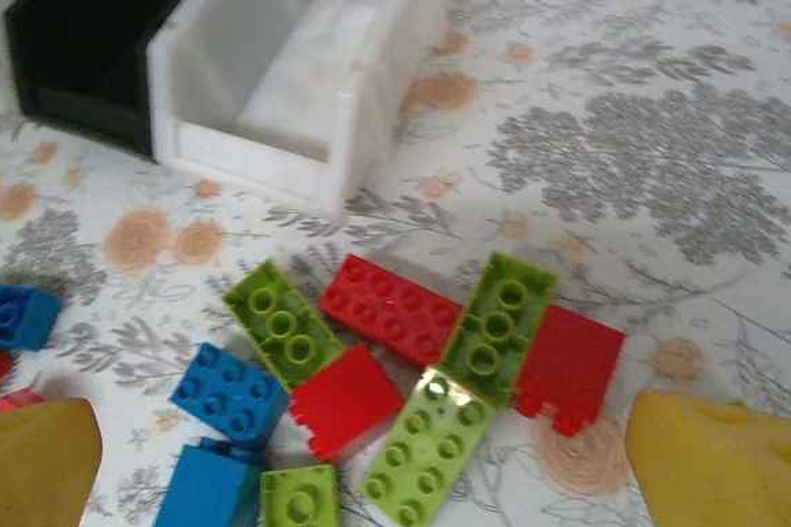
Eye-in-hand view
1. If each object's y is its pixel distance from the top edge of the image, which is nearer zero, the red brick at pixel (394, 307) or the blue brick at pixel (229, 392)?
The red brick
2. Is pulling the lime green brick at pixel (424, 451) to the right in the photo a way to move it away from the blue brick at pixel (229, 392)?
Yes
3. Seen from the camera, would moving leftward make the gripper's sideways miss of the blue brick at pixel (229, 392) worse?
No
